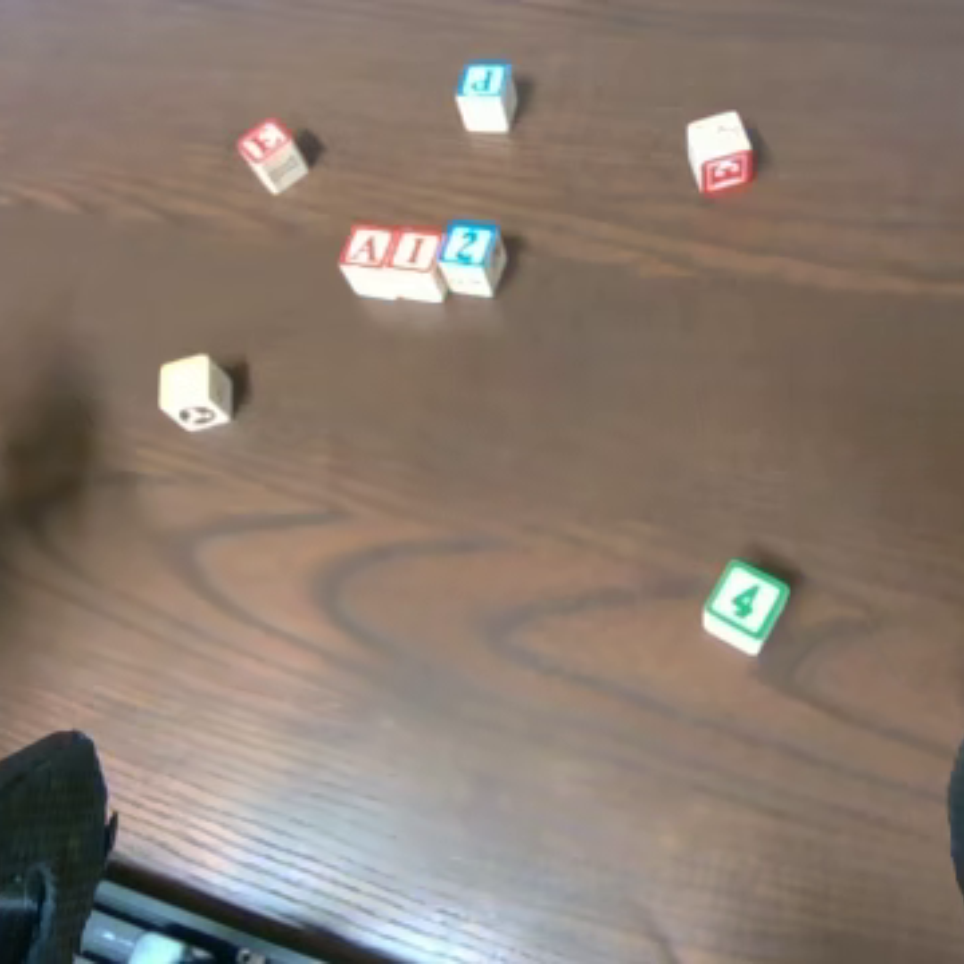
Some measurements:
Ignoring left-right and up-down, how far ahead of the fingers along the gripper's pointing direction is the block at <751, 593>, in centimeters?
26.6 cm.

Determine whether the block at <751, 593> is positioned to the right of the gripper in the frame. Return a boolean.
True

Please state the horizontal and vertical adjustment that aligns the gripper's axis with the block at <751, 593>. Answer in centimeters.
Right: 10.6 cm and down: 14.0 cm.

